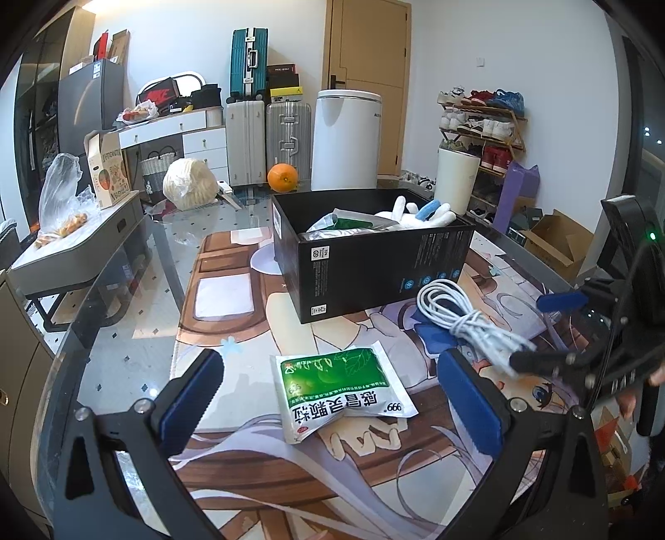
nearest pick (the green sachet at pixel (341, 389), the foil pouch at pixel (345, 222))	The green sachet
the spot at pixel (343, 187) observed depth	49.5 centimetres
camera-to-white plush at pixel (412, 209) distance	25.6 centimetres
depth of the spot at pixel (196, 411)	7.5 centimetres
